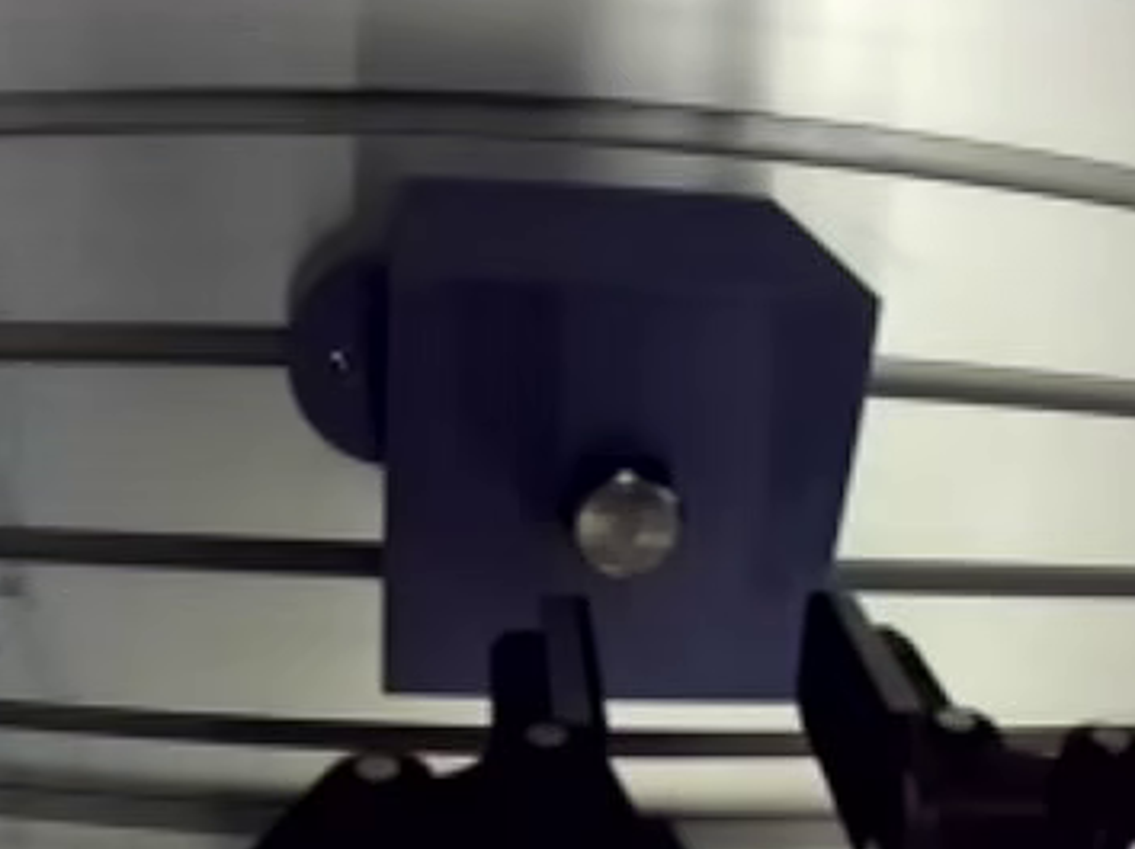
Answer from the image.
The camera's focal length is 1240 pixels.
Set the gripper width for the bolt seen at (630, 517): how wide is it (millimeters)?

17 mm.

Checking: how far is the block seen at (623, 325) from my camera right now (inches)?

7.0 in.

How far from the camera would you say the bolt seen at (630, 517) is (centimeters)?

18.7 cm.

